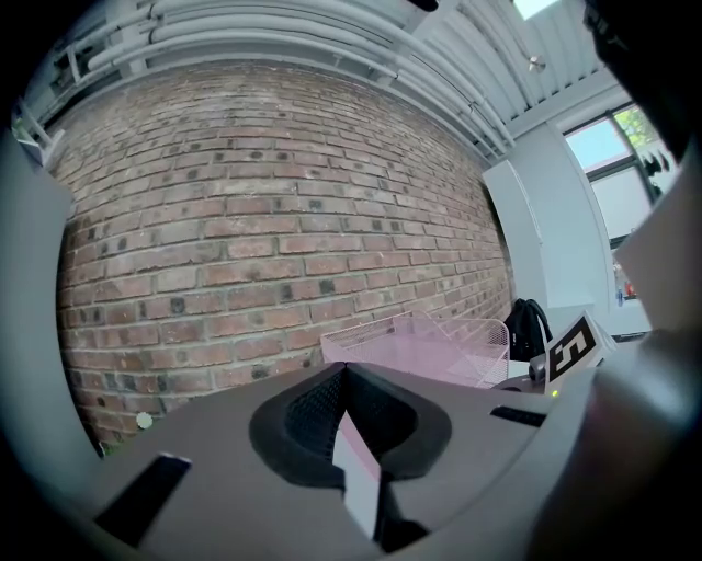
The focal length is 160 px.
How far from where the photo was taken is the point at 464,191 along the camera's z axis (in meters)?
0.897

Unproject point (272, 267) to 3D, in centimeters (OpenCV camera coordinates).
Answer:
(-18.1, -3.0, 37.4)

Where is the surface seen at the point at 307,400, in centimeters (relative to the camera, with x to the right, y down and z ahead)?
(-2.0, 5.8, 6.8)

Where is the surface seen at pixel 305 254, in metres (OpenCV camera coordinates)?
(-0.111, -0.067, 0.414)

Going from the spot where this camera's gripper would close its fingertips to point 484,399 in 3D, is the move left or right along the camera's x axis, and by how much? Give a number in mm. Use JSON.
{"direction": "right", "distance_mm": 51}

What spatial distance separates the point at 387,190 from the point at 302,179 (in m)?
0.319

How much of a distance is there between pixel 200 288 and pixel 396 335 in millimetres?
536

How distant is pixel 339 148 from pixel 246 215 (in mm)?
419

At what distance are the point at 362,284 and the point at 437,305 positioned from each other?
1.115ft

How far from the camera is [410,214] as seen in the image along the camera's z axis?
0.605m

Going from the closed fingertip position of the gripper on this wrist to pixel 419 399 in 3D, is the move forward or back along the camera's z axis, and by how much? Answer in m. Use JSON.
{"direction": "back", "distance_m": 0.049}

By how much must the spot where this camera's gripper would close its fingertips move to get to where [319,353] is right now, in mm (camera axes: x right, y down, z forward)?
(-80, 129, 282)

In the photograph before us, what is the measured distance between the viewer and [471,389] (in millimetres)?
62

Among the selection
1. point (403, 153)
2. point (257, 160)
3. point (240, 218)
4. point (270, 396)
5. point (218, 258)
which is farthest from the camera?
point (403, 153)

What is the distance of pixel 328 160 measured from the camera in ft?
1.587

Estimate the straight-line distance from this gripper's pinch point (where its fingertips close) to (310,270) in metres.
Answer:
0.329

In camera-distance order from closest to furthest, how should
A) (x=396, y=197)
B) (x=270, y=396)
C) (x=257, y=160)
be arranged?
(x=270, y=396), (x=257, y=160), (x=396, y=197)

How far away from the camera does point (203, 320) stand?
29.3 centimetres

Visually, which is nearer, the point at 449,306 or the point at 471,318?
the point at 449,306

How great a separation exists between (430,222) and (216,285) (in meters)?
0.778

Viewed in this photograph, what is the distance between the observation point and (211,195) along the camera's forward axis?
325 millimetres

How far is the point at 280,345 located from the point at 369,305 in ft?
0.849

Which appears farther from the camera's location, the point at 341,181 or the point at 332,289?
the point at 341,181

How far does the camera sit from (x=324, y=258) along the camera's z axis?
16.95 inches

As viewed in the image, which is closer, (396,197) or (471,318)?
(396,197)

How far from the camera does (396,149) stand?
0.651m

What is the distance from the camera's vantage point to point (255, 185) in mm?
376
